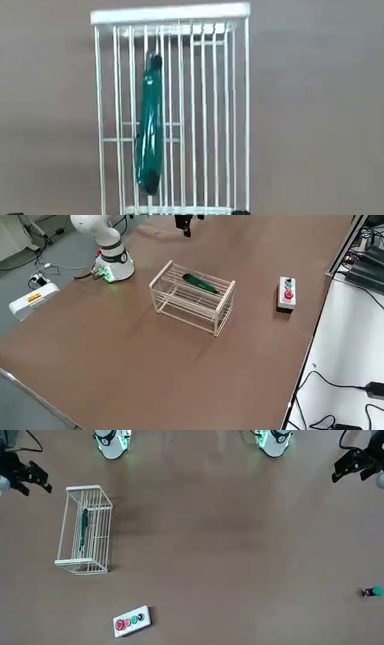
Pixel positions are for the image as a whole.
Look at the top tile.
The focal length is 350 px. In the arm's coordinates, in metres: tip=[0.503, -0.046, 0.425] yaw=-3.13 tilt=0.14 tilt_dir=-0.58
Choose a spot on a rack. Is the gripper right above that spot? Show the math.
Rack: at (239, 107)
Spot straight below the gripper: (176, 115)
Gap right in the image: about 0.100 m
Gap up in the image: about 0.013 m
Image right, in the arm's axes = (cos(yaw), sin(yaw)) = (cos(-3.13), sin(-3.13)) = (-1.000, -0.012)
Image up, in the arm's axes = (-sin(yaw), cos(yaw)) = (0.012, -1.000)
Move = gap right * image right + gap up * image up = 0.100 * (-1.000, -0.012) + 0.013 * (0.012, -1.000) = (-0.100, -0.014) m
New position = tip + move = (0.503, -0.046) + (-0.100, -0.014) = (0.403, -0.060) m
Distance to move = sqrt((-0.100)^2 + (-0.014)^2) = 0.101 m
Lined up (within 0.02 m)? 0.101 >= 0.02, so no
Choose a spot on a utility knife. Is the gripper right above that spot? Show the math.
Utility knife: at (150, 125)
Spot straight below the gripper: (176, 115)
Gap right in the image: about -0.025 m
Gap up in the image: about 0.001 m
Image right, in the arm's axes = (cos(yaw), sin(yaw)) = (cos(-3.13), sin(-3.13)) = (-1.000, -0.012)
Image up, in the arm's axes = (-sin(yaw), cos(yaw)) = (0.012, -1.000)
Move = gap right * image right + gap up * image up = -0.025 * (-1.000, -0.012) + 0.001 * (0.012, -1.000) = (0.025, -0.001) m
New position = tip + move = (0.503, -0.046) + (0.025, -0.001) = (0.528, -0.047) m
Distance to move = sqrt(0.025^2 + (-0.001)^2) = 0.025 m
Lined up (within 0.02 m)? 0.025 >= 0.02, so no
